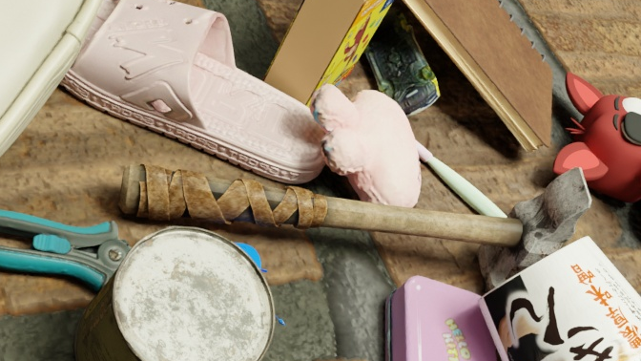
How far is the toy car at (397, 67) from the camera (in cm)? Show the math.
Edge pixels: (388, 12), (432, 105)
Real size ≈ 8.9 cm
Size in the image = √((432 − 388)² + (105 − 12)²) = 103 px
Focal length ≈ 880 px
Depth = focal length × real size ÷ size in the image = 880 × 8.9 ÷ 103 = 76.0 cm
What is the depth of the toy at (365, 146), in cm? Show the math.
Edge pixels: (370, 89), (371, 202)
Real size ≈ 8.4 cm
Size in the image = √((371 − 370)² + (202 − 89)²) = 113 px
Depth = focal length × real size ÷ size in the image = 880 × 8.4 ÷ 113 = 65.4 cm
